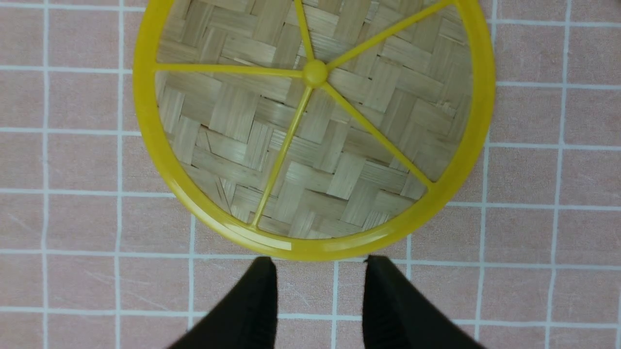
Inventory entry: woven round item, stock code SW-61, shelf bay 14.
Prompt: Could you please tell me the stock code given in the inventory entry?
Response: Stock code SW-61.

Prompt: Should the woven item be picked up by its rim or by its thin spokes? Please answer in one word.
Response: Rim

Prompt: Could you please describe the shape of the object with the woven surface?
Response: It is round, like a wheel.

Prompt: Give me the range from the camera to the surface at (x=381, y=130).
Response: I'd say 24.9 centimeters.

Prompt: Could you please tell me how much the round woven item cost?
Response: Can't tell from the photo.

